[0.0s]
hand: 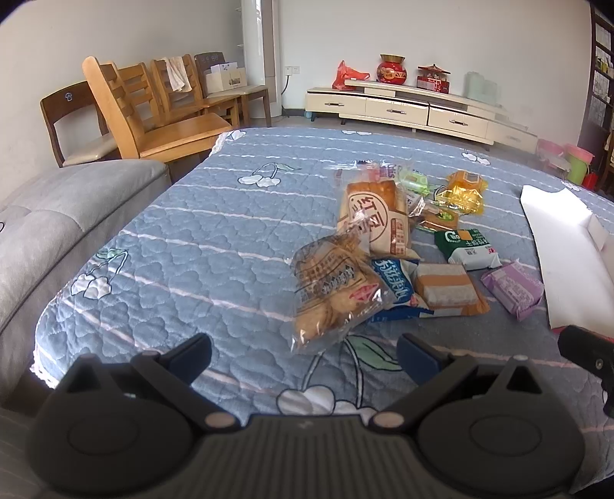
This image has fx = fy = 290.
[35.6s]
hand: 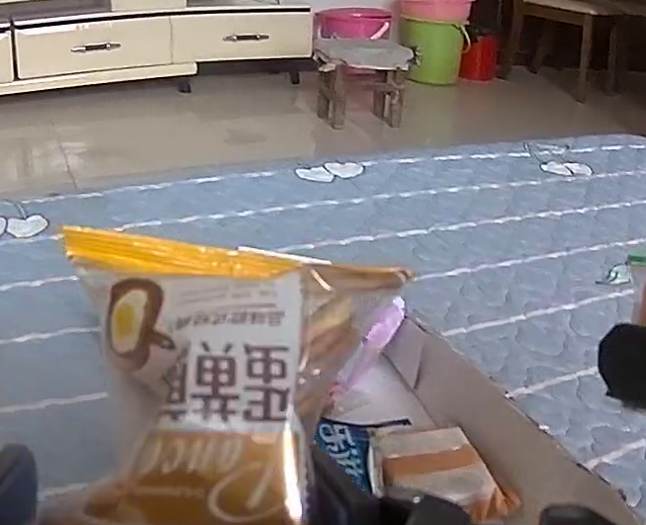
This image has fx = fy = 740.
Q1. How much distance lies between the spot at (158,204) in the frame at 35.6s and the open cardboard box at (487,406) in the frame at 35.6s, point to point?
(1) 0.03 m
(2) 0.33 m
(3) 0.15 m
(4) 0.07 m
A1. (2)

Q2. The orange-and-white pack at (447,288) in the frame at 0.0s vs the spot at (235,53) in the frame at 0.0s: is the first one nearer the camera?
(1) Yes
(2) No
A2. (1)

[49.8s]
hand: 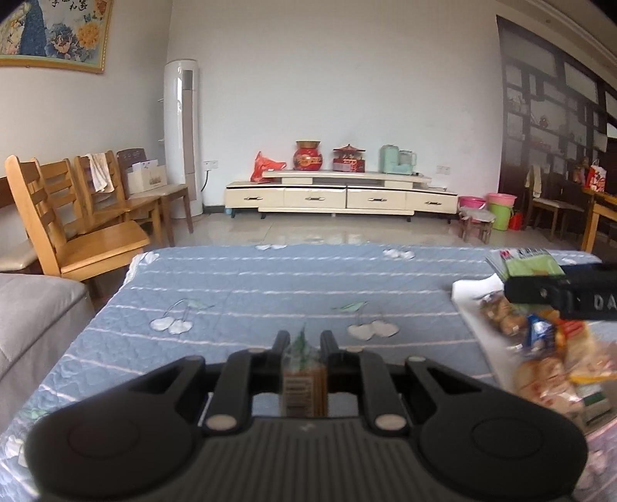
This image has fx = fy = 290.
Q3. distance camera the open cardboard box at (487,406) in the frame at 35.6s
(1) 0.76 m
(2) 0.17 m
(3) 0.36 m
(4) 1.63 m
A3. (3)

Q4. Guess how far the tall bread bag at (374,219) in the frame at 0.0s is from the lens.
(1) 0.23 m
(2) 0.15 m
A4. (1)

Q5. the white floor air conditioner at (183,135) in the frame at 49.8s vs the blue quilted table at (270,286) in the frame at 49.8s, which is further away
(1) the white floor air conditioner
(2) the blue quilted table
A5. (1)

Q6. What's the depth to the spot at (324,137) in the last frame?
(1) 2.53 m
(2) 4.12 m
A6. (1)

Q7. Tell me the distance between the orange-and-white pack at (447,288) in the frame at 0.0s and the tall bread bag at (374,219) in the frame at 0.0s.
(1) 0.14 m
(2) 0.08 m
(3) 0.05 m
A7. (2)

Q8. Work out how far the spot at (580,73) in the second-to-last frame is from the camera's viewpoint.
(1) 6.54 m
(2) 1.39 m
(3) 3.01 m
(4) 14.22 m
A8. (3)

